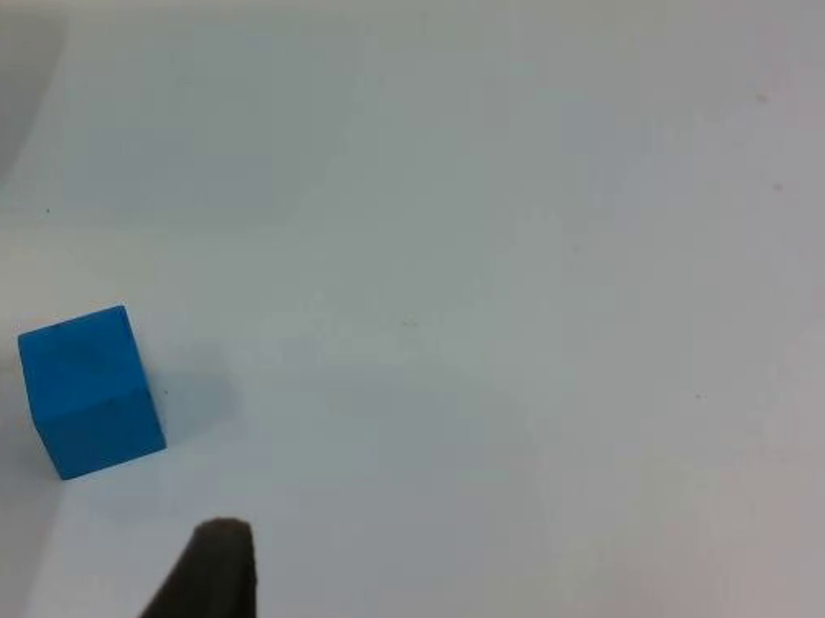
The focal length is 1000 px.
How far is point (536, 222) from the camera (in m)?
0.528
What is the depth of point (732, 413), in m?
0.445
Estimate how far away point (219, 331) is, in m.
0.494
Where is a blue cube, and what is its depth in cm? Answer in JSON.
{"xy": [92, 410], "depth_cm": 41.6}
